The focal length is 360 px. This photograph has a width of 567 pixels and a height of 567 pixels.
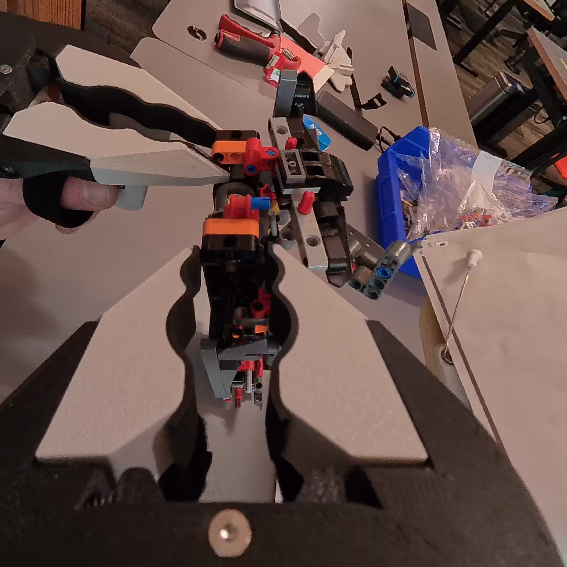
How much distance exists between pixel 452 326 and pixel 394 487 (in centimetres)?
21.9

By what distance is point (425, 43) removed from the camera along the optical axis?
3.841ft

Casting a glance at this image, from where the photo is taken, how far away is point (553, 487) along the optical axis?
0.19m

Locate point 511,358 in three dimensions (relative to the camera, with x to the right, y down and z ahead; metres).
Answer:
(0.132, 0.044, 0.236)

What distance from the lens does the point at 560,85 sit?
2.24 metres

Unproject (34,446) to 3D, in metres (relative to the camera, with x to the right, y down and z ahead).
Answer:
(-0.044, 0.029, 0.058)

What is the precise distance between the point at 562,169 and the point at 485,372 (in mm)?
3898

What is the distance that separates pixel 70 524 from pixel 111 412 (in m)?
0.02

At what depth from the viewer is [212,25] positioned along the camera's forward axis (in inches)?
25.18

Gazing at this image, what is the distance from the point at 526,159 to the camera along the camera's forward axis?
96.9cm

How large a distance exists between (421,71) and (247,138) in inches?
41.98

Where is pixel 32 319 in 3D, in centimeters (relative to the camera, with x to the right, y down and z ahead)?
(-21.8, 3.1, 28.5)

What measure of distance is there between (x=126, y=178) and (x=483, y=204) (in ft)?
1.80

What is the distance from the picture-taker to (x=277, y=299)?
4.09 inches

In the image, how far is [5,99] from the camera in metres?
0.15

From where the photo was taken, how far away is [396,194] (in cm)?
56.3

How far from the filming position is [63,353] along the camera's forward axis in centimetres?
7.6
